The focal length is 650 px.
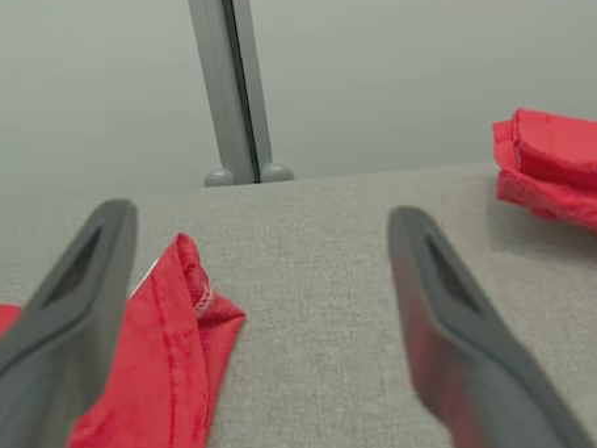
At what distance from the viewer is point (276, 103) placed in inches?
29.39

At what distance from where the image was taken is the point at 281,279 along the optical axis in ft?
1.180

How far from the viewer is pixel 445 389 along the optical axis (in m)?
0.083

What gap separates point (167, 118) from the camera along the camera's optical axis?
76.3 centimetres

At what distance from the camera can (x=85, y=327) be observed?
0.262 ft

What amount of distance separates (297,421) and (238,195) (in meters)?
0.236

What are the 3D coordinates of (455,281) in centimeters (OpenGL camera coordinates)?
(2.2, -0.8, -9.2)

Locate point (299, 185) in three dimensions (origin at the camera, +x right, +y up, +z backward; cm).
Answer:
(0.0, 3.0, -48.8)

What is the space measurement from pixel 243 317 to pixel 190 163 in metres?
0.495

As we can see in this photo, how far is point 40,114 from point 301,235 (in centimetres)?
50.9

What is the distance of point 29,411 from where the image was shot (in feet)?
0.226

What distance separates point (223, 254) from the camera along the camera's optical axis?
39.1 centimetres

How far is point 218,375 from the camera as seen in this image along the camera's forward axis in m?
0.290

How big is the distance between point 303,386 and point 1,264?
0.782 feet

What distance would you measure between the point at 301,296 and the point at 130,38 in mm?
489

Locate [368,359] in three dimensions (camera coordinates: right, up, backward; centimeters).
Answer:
(3.1, -6.0, -29.7)

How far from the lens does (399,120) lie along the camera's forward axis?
746 mm
